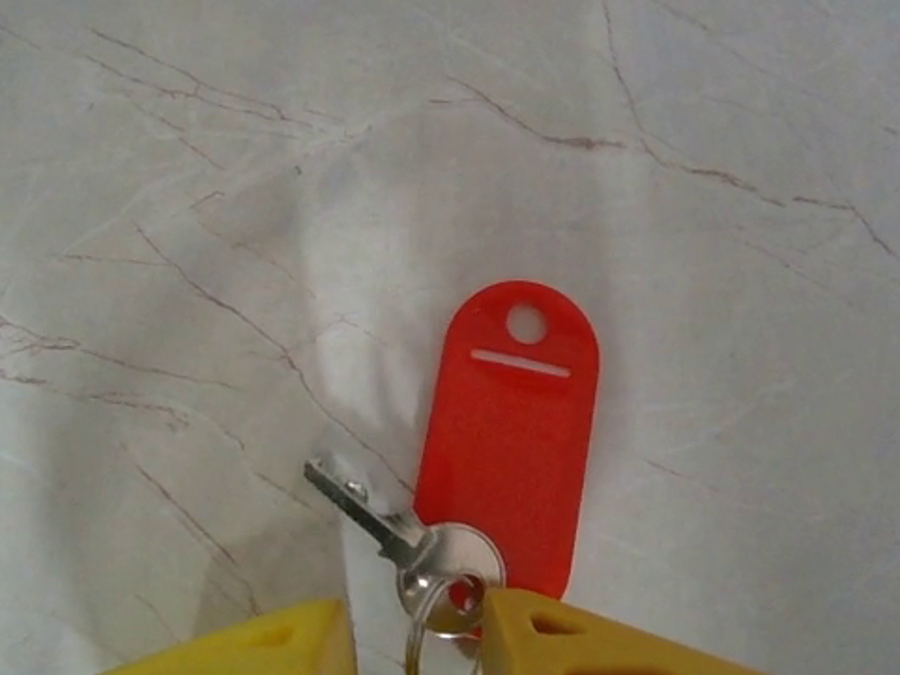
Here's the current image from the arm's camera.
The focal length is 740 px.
[request] Grasp planning: width of the red key tag @ [515, 389]? (in cm)
[reply] roughly 2.2 centimetres
[request] From this vantage point, how far off is the red key tag @ [515, 389]? (in cm)
[reply] roughly 10.2 centimetres
[request] How far away does the metal key @ [429, 554] sit from the point where this was shot? (in cm)
[reply] roughly 9.7 centimetres
[request] How long would the red key tag @ [515, 389] be if I held it up to a ruler? (in cm)
[reply] roughly 3.7 centimetres
[request] Give me the direct distance from the metal key @ [429, 554] to the red key tag @ [515, 389]. (in cm)
[reply] roughly 2.5 centimetres
